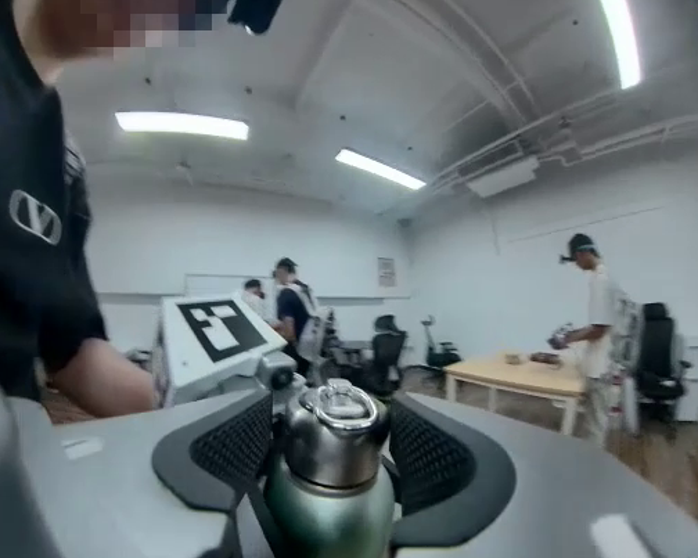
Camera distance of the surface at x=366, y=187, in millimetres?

3562 millimetres

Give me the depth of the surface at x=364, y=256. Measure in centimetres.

393.1 centimetres

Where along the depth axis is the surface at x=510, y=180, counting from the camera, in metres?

2.387 metres

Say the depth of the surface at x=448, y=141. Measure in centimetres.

259.7 centimetres

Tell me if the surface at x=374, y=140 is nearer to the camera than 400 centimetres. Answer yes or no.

yes

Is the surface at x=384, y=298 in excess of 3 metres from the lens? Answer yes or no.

yes

